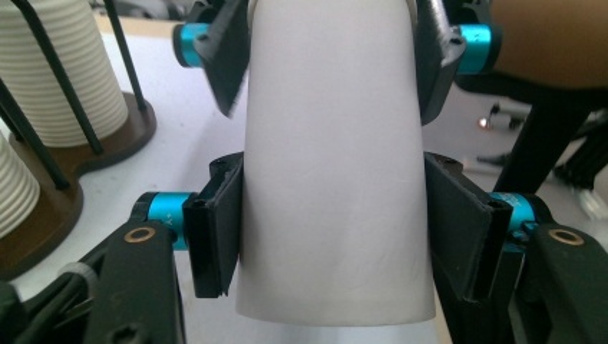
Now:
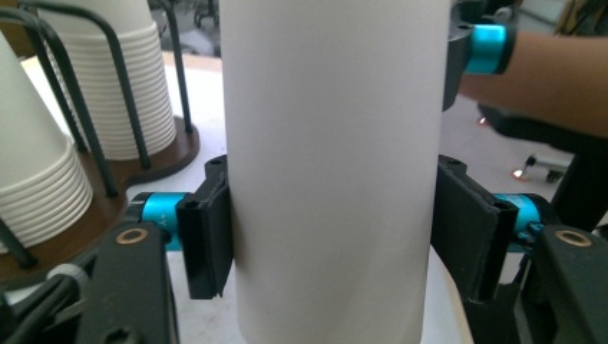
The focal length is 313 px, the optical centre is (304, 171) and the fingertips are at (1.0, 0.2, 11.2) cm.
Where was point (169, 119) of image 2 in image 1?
[118, 97]
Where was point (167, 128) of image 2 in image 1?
[116, 107]
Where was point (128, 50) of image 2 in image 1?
[51, 23]
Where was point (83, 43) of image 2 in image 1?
out of view
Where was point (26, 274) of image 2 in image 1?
out of view
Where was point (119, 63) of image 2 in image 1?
[43, 39]
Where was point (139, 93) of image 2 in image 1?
[76, 72]
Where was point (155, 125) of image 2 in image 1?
[102, 106]
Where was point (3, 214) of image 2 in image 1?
out of view
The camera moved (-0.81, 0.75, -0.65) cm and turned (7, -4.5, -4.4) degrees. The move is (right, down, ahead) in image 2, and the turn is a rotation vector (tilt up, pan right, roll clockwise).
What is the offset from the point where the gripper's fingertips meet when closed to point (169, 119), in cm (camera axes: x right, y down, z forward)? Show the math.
Same point in image 1: (118, 97)
Lens distortion: small, but there's too little parallax to triangulate reliably
Depth by eye ~ 28.1 cm
Right of the camera = (x - centre x) * depth / focal length = (169 - 304) * 28.1 / 313 = -12.1 cm
Down from the camera = (y - centre y) * depth / focal length = (119 - 171) * 28.1 / 313 = -4.7 cm
Offset = (right, down, depth) - fingertips = (-12.1, -4.7, 28.1) - (1.0, 0.2, 11.2) = (-13.1, -4.9, 16.9) cm
Would closing now pinch that exact spot? no
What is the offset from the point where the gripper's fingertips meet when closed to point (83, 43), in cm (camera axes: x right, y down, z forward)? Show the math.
Same point in image 1: out of view, so can't triangulate
Depth by eye ~ 20.2 cm
Right of the camera ~ -14.4 cm
Down from the camera ~ -8.4 cm
Offset = (right, down, depth) - fingertips = (-14.4, -8.4, 20.2) - (1.0, 0.2, 11.2) = (-15.4, -8.6, 9.0) cm
Would closing now pinch that exact spot? no
